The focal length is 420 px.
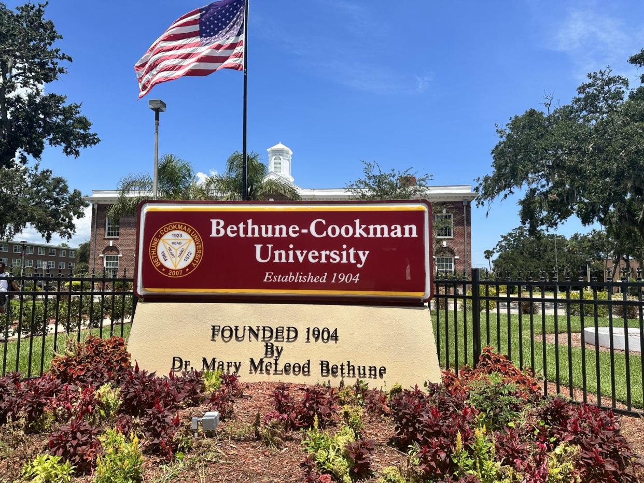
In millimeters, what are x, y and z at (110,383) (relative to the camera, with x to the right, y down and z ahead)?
(-2204, 1485, 4348)

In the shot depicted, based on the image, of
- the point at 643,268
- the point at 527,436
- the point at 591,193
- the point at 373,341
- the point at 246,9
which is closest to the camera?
the point at 527,436

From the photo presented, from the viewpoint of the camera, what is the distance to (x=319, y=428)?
3607mm

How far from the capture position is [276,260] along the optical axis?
5.07 m

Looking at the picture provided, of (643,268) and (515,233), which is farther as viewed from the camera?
(515,233)

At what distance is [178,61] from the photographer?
806 centimetres

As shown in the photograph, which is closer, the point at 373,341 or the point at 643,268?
the point at 373,341

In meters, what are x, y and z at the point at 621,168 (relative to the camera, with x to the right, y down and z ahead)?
(14.54, -3.54, 20.23)

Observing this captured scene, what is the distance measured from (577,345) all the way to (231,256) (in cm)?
873

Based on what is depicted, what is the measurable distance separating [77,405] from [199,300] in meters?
1.70

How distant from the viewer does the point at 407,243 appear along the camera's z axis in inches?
195

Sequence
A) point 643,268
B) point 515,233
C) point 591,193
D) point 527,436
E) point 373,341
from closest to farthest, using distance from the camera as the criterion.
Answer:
1. point 527,436
2. point 373,341
3. point 591,193
4. point 643,268
5. point 515,233

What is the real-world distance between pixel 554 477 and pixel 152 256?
4658 mm

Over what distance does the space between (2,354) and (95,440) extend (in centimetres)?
678

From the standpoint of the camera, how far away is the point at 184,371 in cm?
441

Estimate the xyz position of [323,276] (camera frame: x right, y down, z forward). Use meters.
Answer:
(0.02, 0.42, 4.98)

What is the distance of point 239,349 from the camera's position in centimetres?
496

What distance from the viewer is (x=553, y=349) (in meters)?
9.05

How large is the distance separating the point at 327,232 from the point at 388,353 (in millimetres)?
1570

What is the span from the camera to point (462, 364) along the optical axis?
720 centimetres

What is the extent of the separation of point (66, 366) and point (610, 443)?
17.5ft

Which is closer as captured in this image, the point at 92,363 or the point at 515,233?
the point at 92,363

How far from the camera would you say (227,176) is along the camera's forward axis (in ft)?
62.9
